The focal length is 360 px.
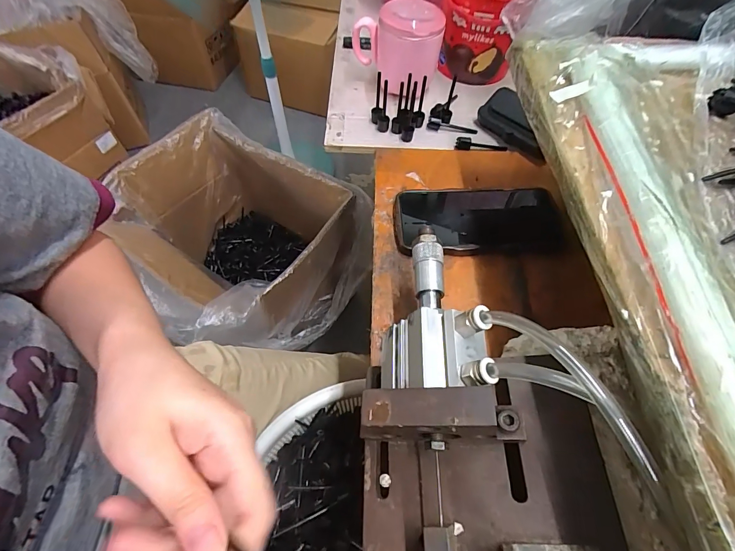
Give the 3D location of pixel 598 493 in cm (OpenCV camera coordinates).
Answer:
(13.3, 12.6, 21.0)

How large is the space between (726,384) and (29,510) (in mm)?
360

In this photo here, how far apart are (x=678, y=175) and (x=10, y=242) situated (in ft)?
1.34

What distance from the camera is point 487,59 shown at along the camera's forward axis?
0.48 meters

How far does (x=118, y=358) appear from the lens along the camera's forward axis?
0.18 metres

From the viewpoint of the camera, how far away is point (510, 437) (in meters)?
0.22

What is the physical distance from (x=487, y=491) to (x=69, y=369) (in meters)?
0.29

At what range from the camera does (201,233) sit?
1.01 meters

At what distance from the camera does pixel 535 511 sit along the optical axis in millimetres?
212

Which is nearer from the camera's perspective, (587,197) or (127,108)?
(587,197)

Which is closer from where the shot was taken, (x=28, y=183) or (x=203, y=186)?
(x=28, y=183)

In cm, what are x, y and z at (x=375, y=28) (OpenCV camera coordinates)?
(0.9, -30.4, 44.6)

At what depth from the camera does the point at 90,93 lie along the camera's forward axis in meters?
1.05

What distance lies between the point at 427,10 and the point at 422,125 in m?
0.12

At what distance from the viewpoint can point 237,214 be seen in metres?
1.13

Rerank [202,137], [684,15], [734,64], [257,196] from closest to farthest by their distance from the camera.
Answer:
[734,64]
[684,15]
[202,137]
[257,196]

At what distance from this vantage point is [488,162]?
0.43m

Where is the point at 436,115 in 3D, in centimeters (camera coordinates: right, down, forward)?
(8.8, -20.4, 46.2)

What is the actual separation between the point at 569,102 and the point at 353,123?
0.28 metres

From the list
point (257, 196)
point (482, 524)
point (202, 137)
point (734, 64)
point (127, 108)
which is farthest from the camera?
point (127, 108)

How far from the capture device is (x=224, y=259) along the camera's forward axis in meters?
1.09

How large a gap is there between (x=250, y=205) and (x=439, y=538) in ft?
3.48

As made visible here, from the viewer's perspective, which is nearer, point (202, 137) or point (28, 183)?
point (28, 183)
